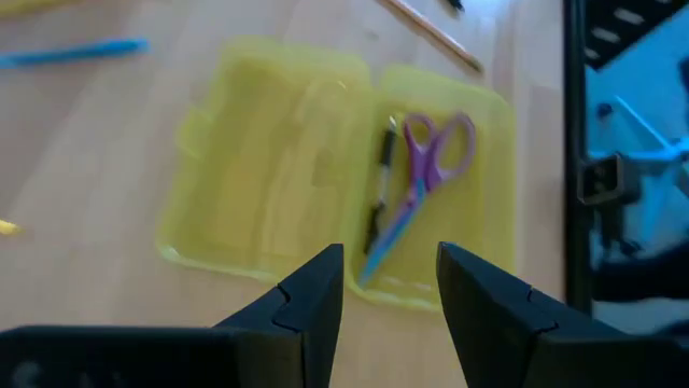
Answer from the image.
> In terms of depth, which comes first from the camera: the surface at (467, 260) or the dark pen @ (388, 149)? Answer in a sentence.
The surface at (467, 260) and the dark pen @ (388, 149) differ in depth, and the closer of them is the surface at (467, 260).
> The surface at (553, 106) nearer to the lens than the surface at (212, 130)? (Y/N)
N
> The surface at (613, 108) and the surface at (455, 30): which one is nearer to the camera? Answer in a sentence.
Of the two, the surface at (613, 108) and the surface at (455, 30), the one nearest the camera is the surface at (455, 30).
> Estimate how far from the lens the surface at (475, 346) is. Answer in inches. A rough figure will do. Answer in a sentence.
In this image, the depth of the surface at (475, 346) is roughly 3 in.
